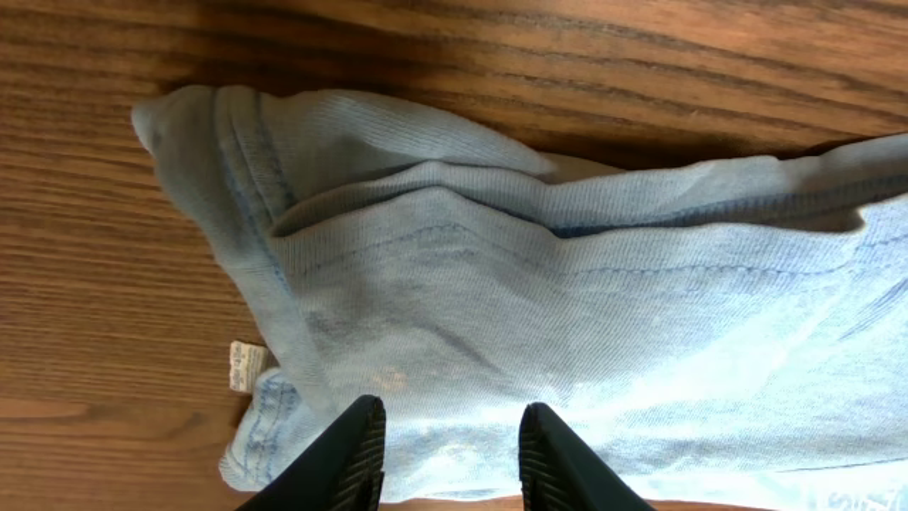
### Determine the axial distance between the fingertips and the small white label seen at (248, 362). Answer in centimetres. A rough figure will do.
5

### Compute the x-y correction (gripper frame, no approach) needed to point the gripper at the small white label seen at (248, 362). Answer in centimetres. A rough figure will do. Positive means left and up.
[7, -3]

